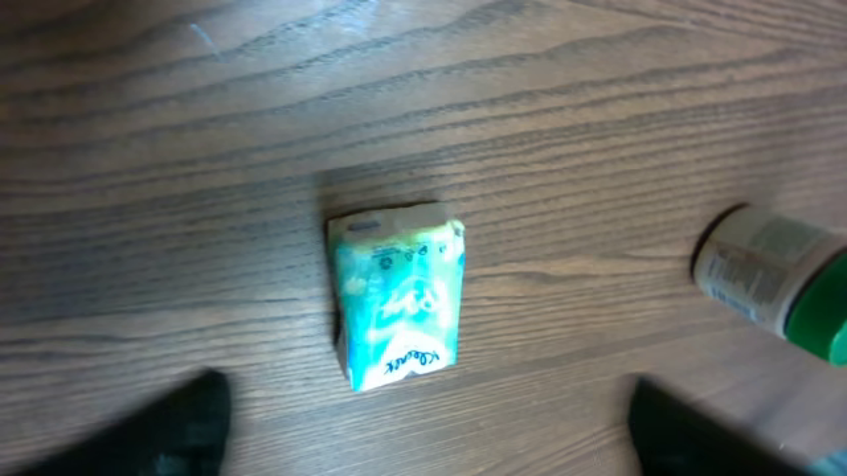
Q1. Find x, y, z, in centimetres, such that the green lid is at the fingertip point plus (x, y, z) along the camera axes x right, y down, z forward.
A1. [21.2, 1.6, 13.4]

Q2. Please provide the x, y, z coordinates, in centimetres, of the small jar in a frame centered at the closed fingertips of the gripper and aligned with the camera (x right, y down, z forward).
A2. [20.1, -2.0, 15.2]

